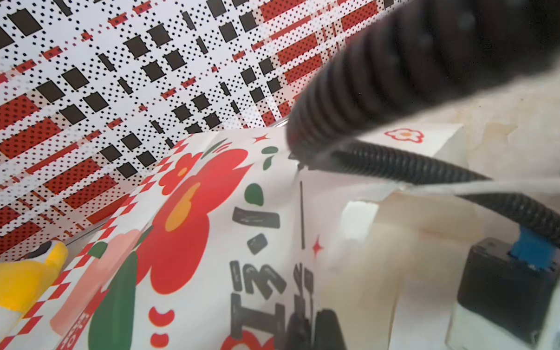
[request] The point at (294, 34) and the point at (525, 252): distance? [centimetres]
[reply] 42.0 centimetres.
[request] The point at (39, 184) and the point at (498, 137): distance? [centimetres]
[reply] 57.4 centimetres.
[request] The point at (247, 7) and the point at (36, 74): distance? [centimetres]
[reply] 25.8 centimetres.
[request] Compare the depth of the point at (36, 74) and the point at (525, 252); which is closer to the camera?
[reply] The point at (525, 252).
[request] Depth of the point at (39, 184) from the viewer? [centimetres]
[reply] 45.6 centimetres.
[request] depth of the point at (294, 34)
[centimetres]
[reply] 46.1 centimetres.
